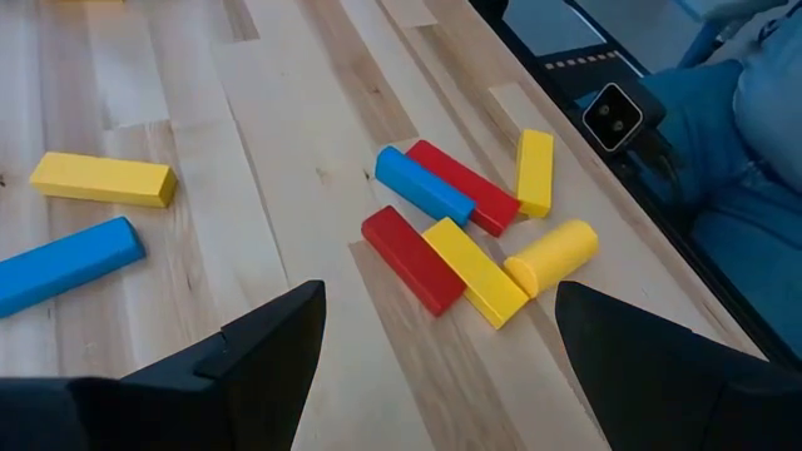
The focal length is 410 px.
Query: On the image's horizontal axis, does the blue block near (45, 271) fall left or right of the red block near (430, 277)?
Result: Left
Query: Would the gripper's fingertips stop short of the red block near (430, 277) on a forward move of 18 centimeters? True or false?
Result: False
